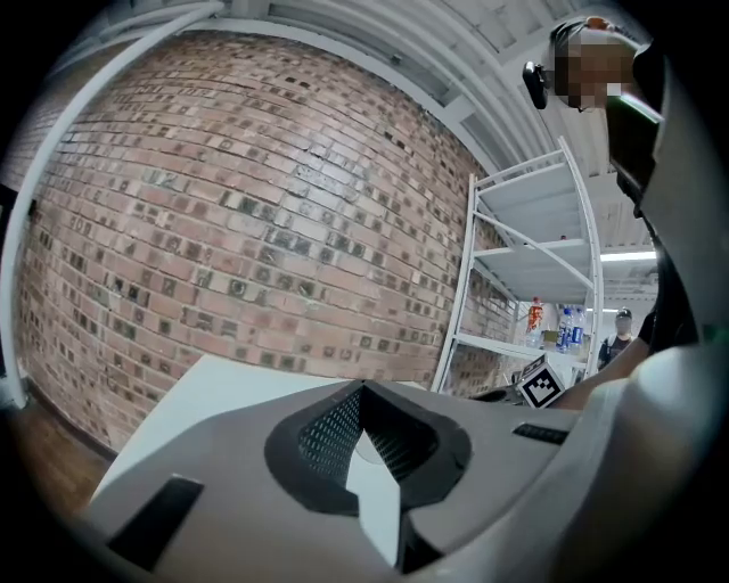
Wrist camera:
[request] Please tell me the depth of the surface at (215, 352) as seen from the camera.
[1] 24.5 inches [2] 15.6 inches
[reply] 2
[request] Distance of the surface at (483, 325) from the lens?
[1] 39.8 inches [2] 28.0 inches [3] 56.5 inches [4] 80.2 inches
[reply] 1
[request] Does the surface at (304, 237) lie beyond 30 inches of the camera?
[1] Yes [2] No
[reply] 2
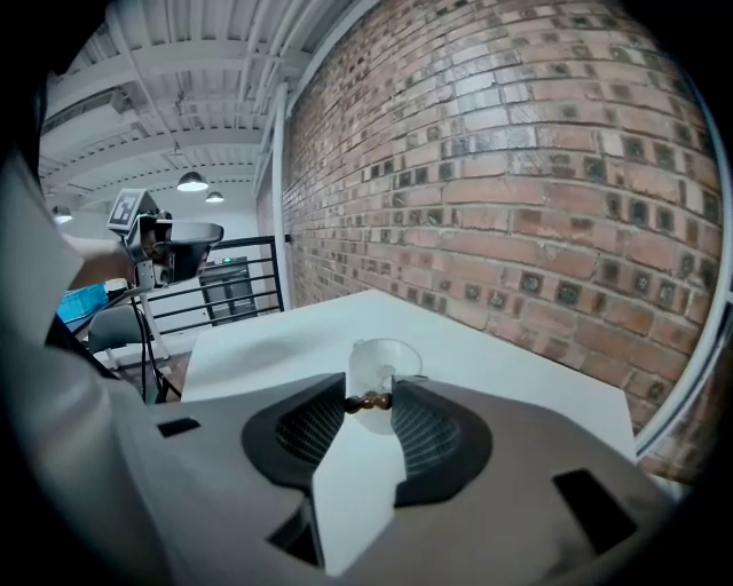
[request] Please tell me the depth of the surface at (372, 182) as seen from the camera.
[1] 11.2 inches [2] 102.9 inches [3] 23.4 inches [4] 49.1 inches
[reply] 3
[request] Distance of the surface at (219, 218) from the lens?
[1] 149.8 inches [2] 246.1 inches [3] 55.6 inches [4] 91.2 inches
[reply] 1
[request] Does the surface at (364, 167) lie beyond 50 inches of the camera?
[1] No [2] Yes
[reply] 1
